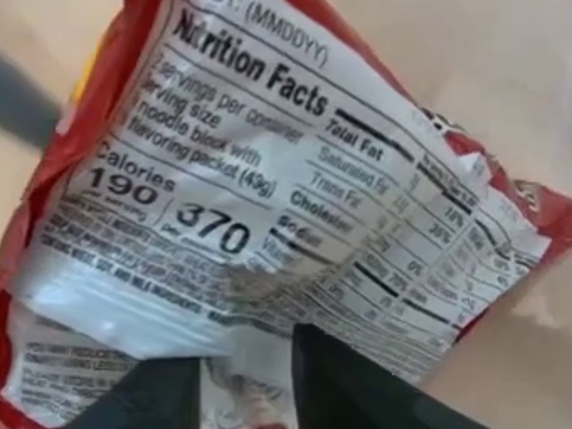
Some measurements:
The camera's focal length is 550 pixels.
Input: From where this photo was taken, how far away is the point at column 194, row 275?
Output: About 8.5 centimetres
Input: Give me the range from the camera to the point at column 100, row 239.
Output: About 7.9 centimetres
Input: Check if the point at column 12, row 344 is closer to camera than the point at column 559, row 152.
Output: Yes
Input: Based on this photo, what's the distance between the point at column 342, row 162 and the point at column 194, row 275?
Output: About 2.9 centimetres
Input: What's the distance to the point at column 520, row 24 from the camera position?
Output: About 17.9 centimetres
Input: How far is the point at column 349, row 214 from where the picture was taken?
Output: About 9.3 centimetres
